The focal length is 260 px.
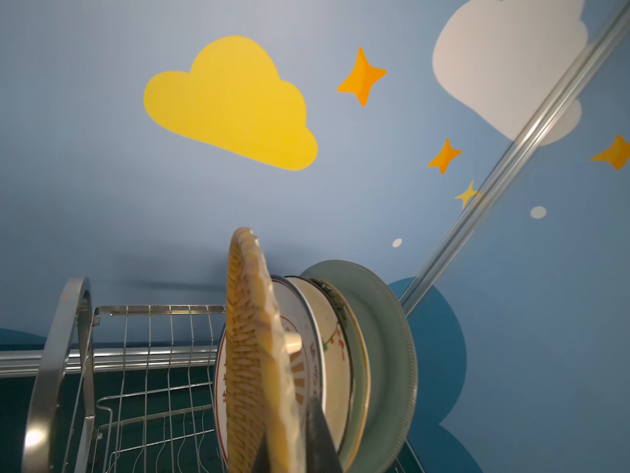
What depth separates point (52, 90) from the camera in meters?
0.27

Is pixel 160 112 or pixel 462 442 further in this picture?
pixel 462 442

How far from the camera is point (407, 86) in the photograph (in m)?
0.45

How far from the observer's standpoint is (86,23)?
26.1cm

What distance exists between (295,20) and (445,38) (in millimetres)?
234

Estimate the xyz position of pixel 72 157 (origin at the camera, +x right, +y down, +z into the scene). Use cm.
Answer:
(-29.9, -9.1, 30.9)

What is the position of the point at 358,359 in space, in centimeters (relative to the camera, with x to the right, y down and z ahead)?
(3.7, 10.0, 22.6)

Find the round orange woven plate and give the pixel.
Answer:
(247, 348)

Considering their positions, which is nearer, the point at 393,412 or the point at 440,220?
the point at 393,412

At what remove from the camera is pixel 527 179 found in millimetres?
623

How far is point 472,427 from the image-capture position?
0.61 m

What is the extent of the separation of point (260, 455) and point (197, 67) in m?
0.37

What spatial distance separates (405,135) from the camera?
19.53 inches

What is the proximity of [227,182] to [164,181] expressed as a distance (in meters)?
0.09

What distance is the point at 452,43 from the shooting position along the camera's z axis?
1.450 feet

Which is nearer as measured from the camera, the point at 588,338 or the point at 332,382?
the point at 332,382

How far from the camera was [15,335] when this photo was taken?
391 millimetres

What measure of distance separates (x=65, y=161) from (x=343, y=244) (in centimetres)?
47.1
